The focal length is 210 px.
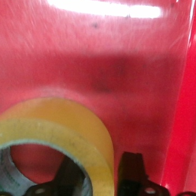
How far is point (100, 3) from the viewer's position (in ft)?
0.508

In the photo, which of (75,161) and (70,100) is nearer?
(75,161)

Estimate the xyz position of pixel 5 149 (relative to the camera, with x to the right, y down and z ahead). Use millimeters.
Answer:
(-80, 44, 188)

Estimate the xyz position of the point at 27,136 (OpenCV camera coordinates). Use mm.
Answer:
(-41, 23, 127)

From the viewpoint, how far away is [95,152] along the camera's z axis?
0.418ft

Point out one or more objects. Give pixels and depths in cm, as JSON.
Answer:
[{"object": "tape", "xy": [49, 125], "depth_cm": 12.5}]

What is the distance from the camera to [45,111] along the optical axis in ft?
0.463

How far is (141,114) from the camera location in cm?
17.7

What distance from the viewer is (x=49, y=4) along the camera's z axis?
0.158 meters

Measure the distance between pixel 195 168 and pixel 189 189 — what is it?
0.021 m

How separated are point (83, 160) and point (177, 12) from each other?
126 mm

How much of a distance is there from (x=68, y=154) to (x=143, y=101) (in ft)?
0.258

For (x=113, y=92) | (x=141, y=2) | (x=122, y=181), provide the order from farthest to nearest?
(x=113, y=92) → (x=141, y=2) → (x=122, y=181)

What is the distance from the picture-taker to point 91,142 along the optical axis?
0.128m

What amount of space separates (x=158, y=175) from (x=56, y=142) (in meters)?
0.115

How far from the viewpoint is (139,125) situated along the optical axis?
180mm

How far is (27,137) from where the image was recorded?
128mm

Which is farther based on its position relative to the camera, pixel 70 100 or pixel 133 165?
pixel 70 100
